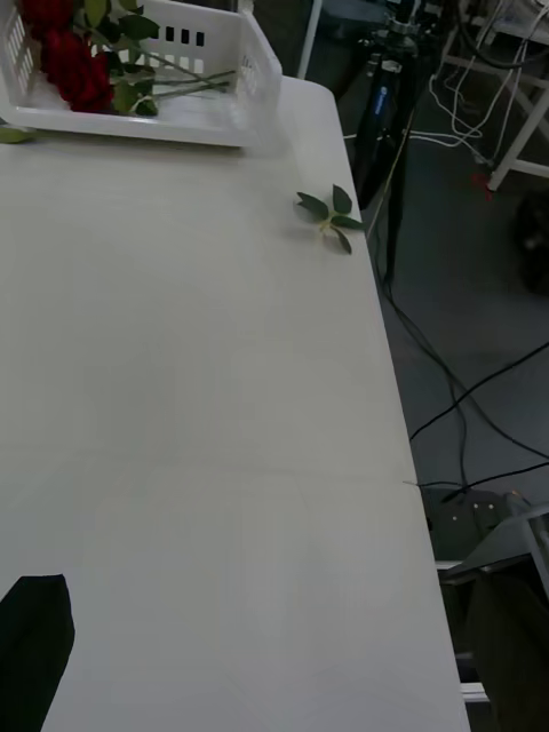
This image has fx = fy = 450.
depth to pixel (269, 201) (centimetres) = 61.4
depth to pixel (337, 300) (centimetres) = 51.5
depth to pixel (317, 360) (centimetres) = 45.2
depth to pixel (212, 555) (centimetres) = 31.6
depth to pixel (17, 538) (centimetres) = 29.8
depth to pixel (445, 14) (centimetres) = 91.2
